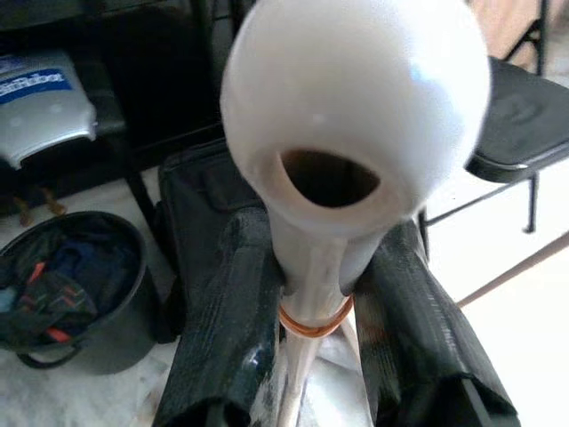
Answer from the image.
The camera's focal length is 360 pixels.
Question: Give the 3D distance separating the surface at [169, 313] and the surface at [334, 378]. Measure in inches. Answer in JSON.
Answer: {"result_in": 15.9}

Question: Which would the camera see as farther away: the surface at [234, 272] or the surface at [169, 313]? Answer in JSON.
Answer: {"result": "surface at [169, 313]"}

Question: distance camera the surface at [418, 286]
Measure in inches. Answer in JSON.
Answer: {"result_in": 2.6}

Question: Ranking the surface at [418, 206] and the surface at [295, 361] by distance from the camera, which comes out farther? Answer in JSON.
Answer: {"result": "surface at [295, 361]"}

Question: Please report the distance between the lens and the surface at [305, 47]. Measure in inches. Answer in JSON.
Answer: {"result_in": 2.3}

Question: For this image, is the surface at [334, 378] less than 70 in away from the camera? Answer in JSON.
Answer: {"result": true}

